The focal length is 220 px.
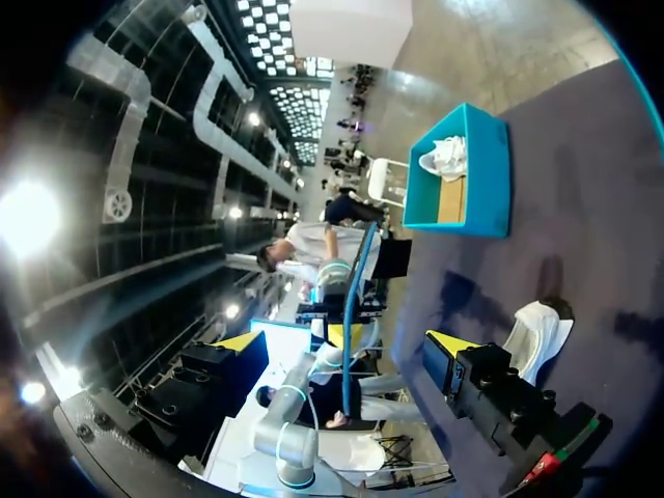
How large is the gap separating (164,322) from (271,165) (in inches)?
232.29

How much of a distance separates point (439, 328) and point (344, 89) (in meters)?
7.491

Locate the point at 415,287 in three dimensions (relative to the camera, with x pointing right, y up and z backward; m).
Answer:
(0.292, -0.140, -0.890)

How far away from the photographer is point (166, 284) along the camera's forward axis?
333.0 centimetres

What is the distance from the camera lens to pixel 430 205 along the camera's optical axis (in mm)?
739

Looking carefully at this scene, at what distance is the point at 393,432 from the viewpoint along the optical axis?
2.233m

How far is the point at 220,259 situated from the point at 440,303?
6067mm

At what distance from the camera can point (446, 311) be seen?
62.9 centimetres

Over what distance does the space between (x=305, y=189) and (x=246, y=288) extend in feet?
12.604

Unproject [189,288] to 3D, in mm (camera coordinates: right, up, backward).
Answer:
(-3612, -778, -4025)

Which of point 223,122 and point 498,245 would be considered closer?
point 498,245

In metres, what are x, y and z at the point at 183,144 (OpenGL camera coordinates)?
(-3.406, 2.297, -3.154)

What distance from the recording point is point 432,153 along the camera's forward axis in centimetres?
61.3

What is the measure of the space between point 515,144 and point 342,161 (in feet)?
22.104

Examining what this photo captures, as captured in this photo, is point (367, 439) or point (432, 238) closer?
point (432, 238)

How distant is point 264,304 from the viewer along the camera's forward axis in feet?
21.114

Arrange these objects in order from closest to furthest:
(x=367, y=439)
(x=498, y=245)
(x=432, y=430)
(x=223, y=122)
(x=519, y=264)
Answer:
1. (x=519, y=264)
2. (x=498, y=245)
3. (x=432, y=430)
4. (x=367, y=439)
5. (x=223, y=122)

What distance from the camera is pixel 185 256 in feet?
13.066

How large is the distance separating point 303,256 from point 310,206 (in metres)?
5.509

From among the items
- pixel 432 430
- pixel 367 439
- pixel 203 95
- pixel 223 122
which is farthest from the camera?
pixel 223 122

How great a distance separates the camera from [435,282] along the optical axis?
0.731m

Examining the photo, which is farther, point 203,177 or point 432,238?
point 203,177

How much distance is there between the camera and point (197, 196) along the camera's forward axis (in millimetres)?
4145
